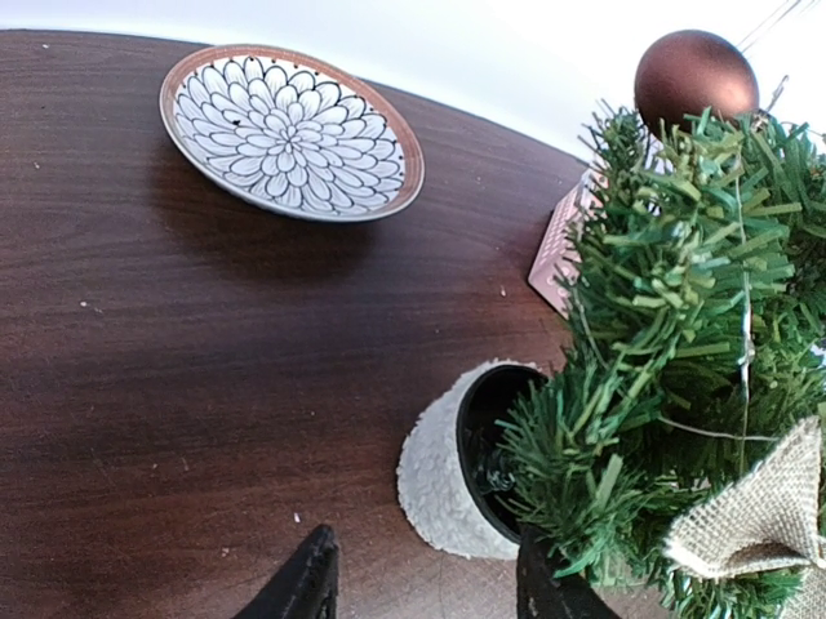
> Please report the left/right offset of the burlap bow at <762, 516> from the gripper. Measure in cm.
6 to the right
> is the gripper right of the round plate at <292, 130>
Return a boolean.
True
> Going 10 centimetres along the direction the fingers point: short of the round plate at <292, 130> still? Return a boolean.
True
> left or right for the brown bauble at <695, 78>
right
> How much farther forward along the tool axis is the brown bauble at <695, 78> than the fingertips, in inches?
3
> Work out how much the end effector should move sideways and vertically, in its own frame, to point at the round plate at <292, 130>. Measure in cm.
11 to the left, 10 up
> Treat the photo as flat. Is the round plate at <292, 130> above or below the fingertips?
Above
